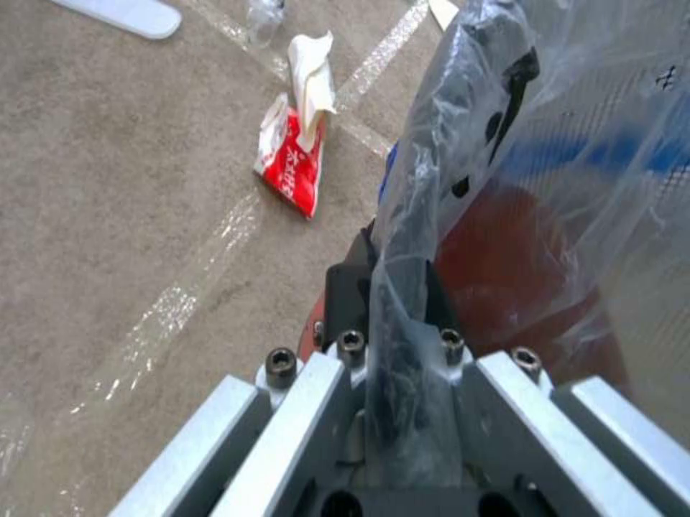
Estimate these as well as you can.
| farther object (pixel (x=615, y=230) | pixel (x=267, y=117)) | Pixel (x=267, y=117). |
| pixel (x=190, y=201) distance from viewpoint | 19 in. |
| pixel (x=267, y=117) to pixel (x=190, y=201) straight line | 6 in. |
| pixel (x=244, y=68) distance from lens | 25 in. |
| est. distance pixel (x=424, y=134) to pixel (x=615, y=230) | 5 in. |
